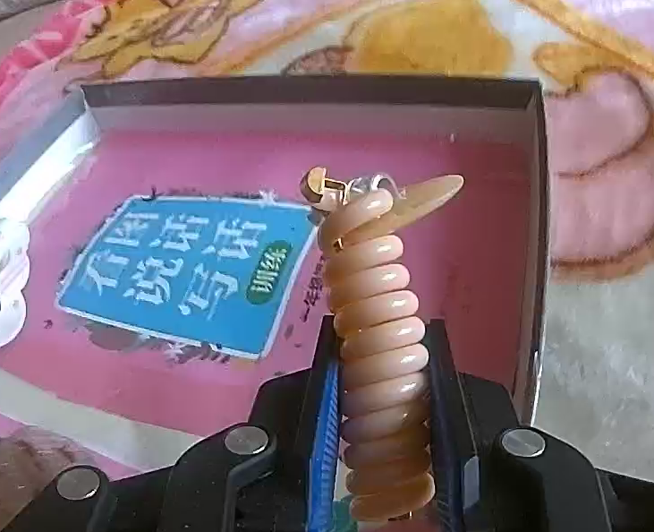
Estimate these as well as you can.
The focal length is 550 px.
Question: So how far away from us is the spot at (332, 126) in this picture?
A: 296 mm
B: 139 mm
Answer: A

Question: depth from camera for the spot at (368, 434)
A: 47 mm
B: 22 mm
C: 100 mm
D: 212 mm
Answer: C

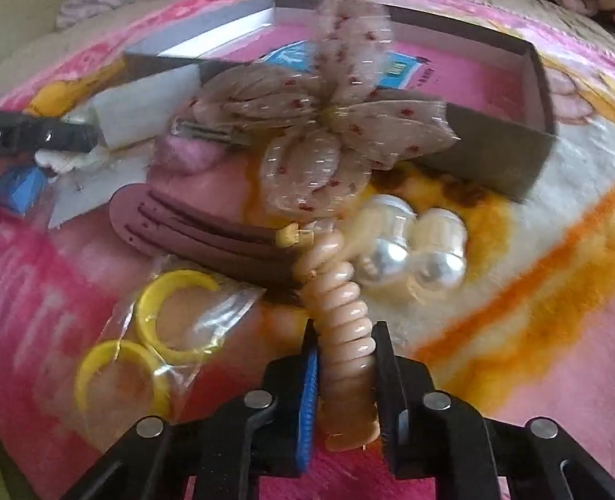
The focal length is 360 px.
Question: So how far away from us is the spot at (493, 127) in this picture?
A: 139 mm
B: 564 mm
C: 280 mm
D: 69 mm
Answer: A

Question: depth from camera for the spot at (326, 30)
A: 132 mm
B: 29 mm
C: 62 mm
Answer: A

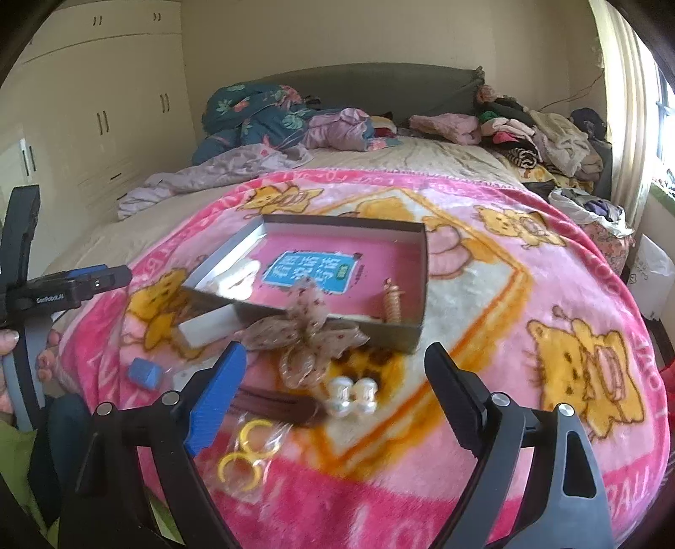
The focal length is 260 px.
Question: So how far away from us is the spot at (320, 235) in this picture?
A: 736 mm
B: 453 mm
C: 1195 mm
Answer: B

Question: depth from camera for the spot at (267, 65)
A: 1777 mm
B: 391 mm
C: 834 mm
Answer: A

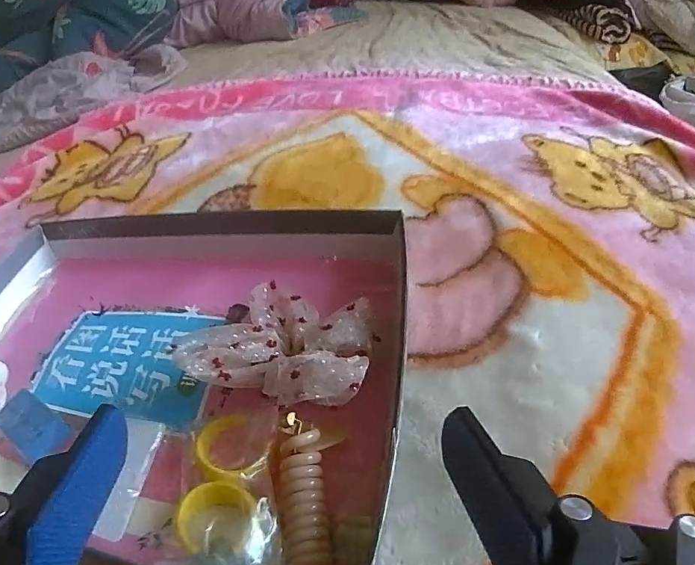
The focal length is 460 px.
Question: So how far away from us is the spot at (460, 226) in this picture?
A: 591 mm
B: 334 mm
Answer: B

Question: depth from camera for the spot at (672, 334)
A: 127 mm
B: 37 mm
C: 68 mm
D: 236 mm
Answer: D

